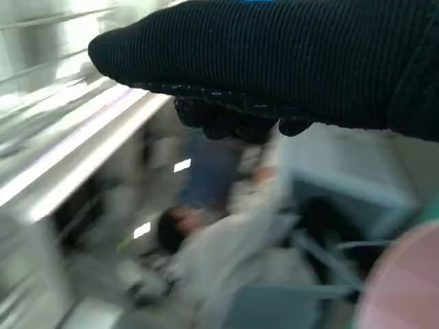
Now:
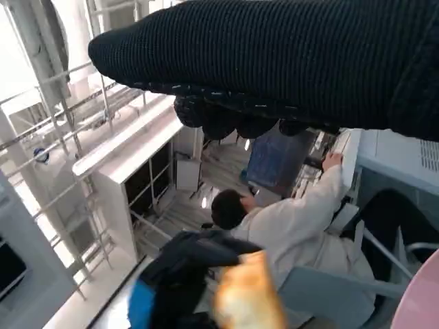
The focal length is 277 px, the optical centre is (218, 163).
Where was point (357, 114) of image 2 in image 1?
on the gripper
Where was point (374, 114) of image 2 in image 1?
on the gripper
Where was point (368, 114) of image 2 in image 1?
on the gripper
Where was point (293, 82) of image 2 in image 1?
on the gripper
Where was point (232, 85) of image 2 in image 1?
on the gripper
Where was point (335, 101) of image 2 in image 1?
on the gripper
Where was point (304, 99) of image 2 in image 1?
on the gripper
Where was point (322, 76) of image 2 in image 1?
on the gripper
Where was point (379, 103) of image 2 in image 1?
on the gripper
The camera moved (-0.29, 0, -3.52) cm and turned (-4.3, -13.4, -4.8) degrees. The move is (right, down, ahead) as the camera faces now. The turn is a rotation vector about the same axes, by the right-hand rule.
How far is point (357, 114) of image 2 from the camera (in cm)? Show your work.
In image 1: it moves with the camera, so can't triangulate
Estimated depth: about 7.1 cm
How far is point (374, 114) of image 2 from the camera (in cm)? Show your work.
In image 1: it moves with the camera, so can't triangulate
Estimated depth: about 7.0 cm
